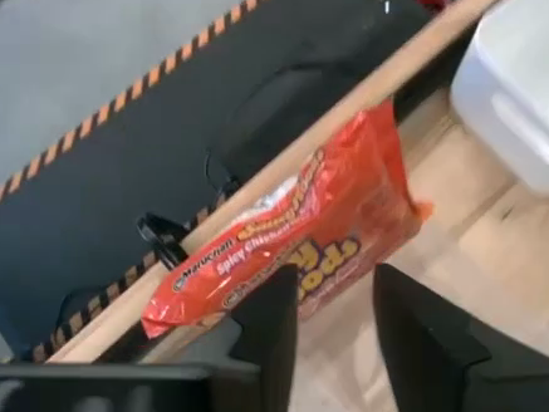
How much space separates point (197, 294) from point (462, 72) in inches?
8.78

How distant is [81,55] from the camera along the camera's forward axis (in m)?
1.338

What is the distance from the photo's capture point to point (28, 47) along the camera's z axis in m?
1.357

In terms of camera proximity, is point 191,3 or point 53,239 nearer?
point 53,239

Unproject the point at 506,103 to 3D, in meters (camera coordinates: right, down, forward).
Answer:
(0.150, -0.066, 0.252)

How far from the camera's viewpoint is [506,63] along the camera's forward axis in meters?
0.242

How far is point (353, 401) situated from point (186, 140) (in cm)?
96.7

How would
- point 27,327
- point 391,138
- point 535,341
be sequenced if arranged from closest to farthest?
point 391,138 < point 535,341 < point 27,327

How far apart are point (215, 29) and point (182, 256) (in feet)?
3.730

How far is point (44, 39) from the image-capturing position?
1.358 m

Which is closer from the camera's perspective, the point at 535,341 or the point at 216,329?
the point at 216,329

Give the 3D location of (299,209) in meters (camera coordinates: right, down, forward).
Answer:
(0.012, 0.001, 0.182)

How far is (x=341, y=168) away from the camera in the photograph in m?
0.174

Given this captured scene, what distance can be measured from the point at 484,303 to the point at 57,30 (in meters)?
1.508

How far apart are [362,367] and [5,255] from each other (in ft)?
3.795

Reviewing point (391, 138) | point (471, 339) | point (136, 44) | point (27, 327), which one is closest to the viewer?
point (471, 339)

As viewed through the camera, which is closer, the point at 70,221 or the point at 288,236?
the point at 288,236

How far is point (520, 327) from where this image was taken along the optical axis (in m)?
0.283

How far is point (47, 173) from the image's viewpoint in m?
1.180

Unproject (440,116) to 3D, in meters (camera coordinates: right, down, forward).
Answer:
(0.134, -0.072, 0.319)

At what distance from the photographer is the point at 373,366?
28.6 centimetres

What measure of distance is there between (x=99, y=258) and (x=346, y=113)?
0.964 m

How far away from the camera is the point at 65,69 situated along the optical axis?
4.375 feet
